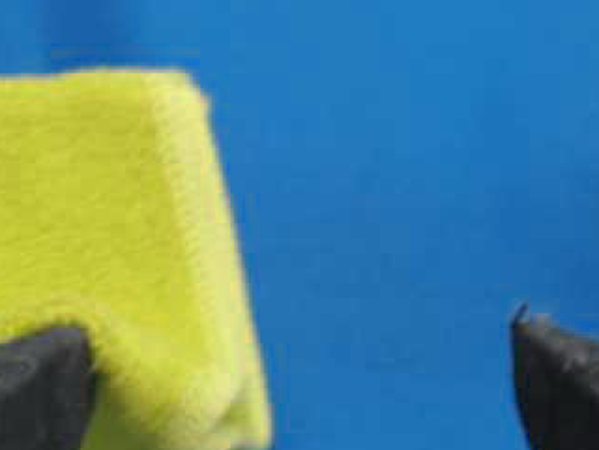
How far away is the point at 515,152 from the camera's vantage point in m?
0.253

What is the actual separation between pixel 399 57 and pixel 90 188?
0.081 m

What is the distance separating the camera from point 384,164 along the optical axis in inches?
9.82

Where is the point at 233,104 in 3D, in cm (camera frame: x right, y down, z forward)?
(-1.4, -2.5, 25.3)

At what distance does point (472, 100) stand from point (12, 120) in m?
0.097

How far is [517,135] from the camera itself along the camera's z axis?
0.836ft

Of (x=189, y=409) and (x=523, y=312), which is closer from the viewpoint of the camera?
(x=189, y=409)

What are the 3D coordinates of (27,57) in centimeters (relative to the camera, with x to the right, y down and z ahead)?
(-5.8, -3.5, 25.5)

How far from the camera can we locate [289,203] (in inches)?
9.59

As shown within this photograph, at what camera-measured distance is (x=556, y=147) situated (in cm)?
25.4

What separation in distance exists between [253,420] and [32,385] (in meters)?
0.084

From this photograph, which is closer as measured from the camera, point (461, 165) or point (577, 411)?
point (577, 411)

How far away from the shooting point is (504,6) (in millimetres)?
270

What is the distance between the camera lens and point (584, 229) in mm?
246

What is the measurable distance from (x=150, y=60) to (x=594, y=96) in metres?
0.096

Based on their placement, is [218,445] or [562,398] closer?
[562,398]

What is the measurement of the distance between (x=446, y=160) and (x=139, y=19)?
2.88 inches

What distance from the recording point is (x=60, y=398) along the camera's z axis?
0.144 meters

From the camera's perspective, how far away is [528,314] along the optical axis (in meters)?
0.236

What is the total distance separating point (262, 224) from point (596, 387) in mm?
120

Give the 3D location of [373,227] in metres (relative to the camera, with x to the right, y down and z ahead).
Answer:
(0.015, 0.001, 0.242)

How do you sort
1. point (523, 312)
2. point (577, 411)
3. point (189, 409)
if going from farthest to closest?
point (523, 312) > point (189, 409) > point (577, 411)

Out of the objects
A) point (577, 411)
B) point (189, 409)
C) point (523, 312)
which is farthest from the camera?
point (523, 312)
